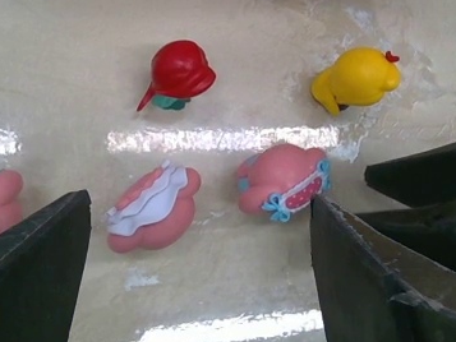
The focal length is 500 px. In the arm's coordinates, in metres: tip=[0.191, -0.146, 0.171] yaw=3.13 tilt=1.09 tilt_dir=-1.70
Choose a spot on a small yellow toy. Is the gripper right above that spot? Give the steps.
Small yellow toy: pixel (363, 74)
Where the gripper would land: (157, 223)
Error right in the picture ≈ 0.121 m
Error up in the picture ≈ 0.089 m
Picture right, in the arm's axes = (cos(yaw), sin(yaw)) = (cos(3.13), sin(3.13)) = (-1.000, 0.012)
Picture up, in the arm's axes = (-sin(yaw), cos(yaw)) = (-0.012, -1.000)
Move = error right × picture right + error up × picture up = 0.121 × (-1.000, 0.012) + 0.089 × (-0.012, -1.000) = (-0.122, -0.088) m
Goal = tip + move = (0.191, -0.146) + (-0.122, -0.088) = (0.069, -0.234) m
Distance to move = √((-0.122)² + (-0.088)²) = 0.150 m
Lined up (within 0.02 m)? 0.150 ≥ 0.02, so no
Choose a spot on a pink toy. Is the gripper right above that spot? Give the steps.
Pink toy: pixel (277, 180)
Where the gripper would land: (157, 223)
Error right in the picture ≈ 0.066 m
Error up in the picture ≈ 0.025 m
Picture right, in the arm's axes = (cos(yaw), sin(yaw)) = (cos(3.13), sin(3.13)) = (-1.000, 0.012)
Picture up, in the arm's axes = (-sin(yaw), cos(yaw)) = (-0.012, -1.000)
Move = error right × picture right + error up × picture up = 0.066 × (-1.000, 0.012) + 0.025 × (-0.012, -1.000) = (-0.066, -0.024) m
Goal = tip + move = (0.191, -0.146) + (-0.066, -0.024) = (0.125, -0.170) m
Distance to move = √((-0.066)² + (-0.024)²) = 0.070 m
Lined up (within 0.02 m)? 0.070 ≥ 0.02, so no
